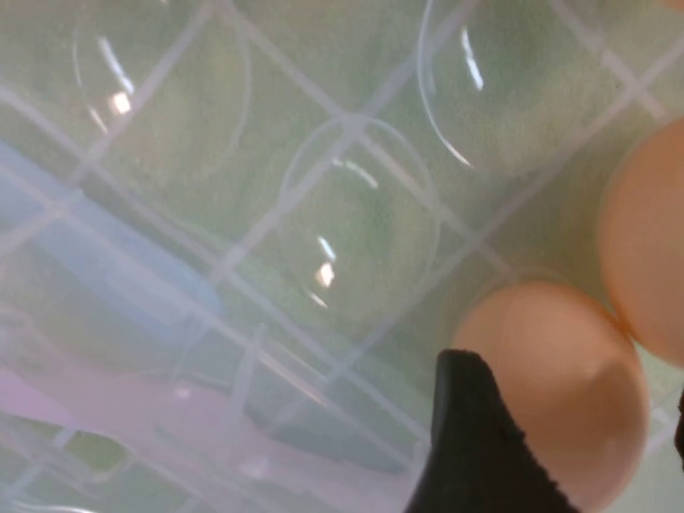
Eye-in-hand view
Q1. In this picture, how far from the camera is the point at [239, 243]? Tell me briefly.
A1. I'd say 16.1 centimetres.

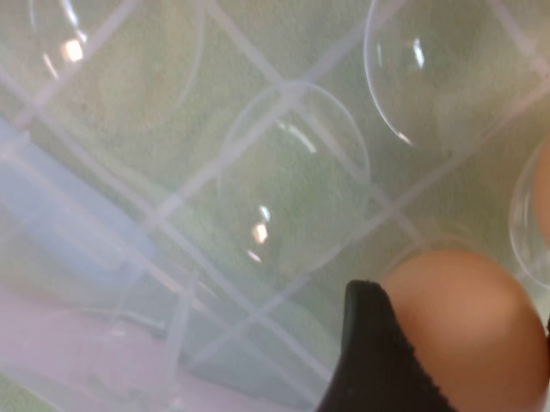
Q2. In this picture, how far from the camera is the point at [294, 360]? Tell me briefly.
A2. I'd say 16.3 centimetres.

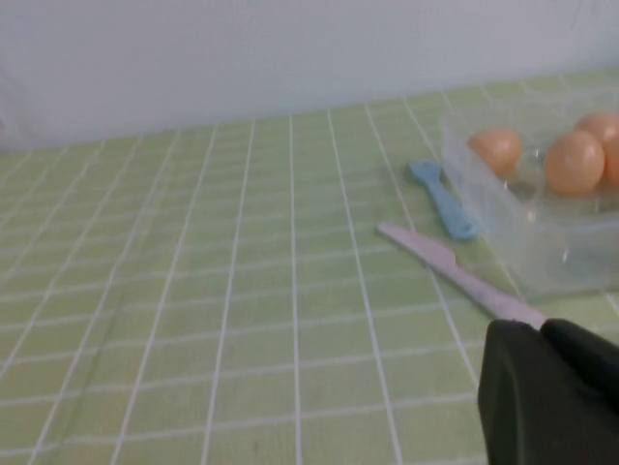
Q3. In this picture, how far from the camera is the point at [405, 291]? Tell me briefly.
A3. I'd say 39.6 centimetres.

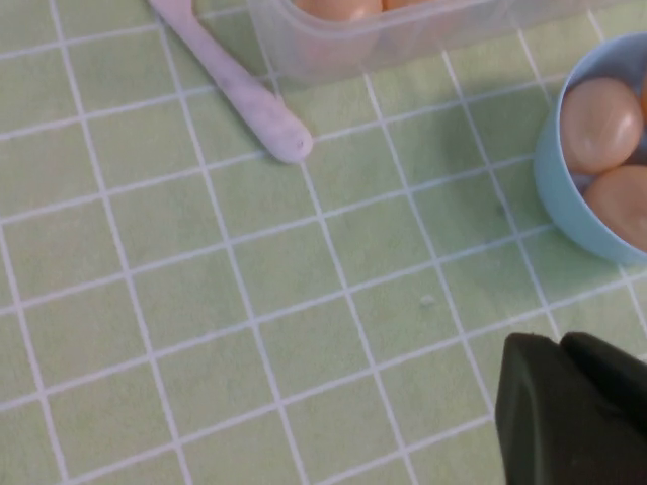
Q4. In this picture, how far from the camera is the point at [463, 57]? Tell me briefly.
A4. I'd say 34.3 centimetres.

